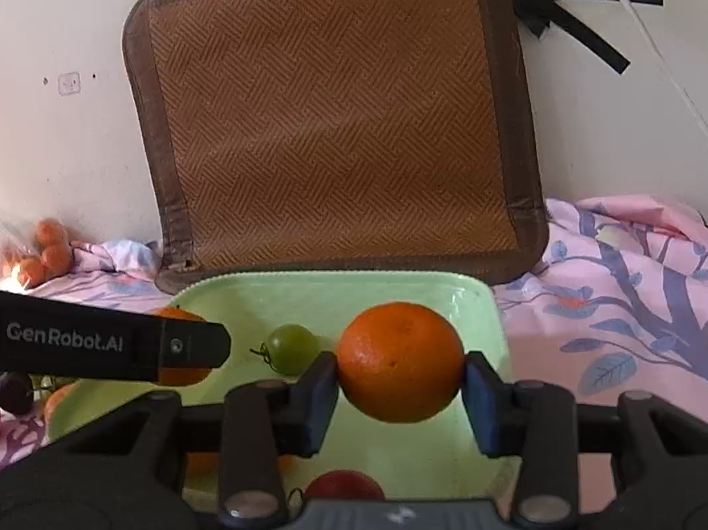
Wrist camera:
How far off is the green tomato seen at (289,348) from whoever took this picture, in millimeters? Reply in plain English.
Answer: The distance from the camera to the green tomato seen at (289,348) is 250 mm.
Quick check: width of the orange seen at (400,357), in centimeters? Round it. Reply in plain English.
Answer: The real-world width of the orange seen at (400,357) is close to 3 cm.
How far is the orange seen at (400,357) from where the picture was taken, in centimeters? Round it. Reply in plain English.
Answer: The camera is separated from the orange seen at (400,357) by 12 cm.
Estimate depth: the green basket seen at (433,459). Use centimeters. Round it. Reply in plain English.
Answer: The distance between the lens and the green basket seen at (433,459) is 20 cm.
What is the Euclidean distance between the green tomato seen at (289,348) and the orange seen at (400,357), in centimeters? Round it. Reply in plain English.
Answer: The green tomato seen at (289,348) and the orange seen at (400,357) sit about 14 cm from each other.
